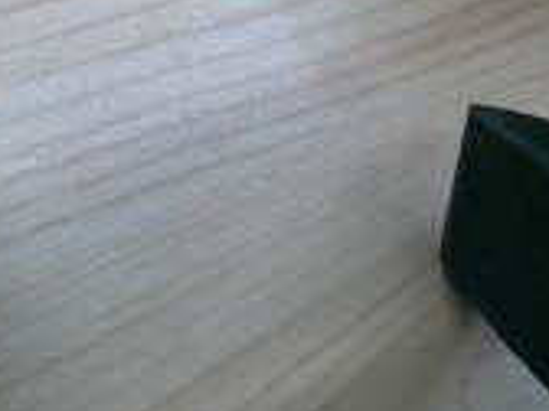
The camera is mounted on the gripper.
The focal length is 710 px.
The surface at x=517, y=321 lies at a distance from the surface at x=227, y=161 of about 4.5 centimeters.
Straight-line distance, the surface at x=491, y=174 to the surface at x=377, y=265: 2.5 centimeters.
The actual distance between the surface at x=423, y=70 and the surface at x=348, y=11 is close to 1.6 centimeters.
The surface at x=517, y=321 has a depth from the camera of 8.6 centimeters.
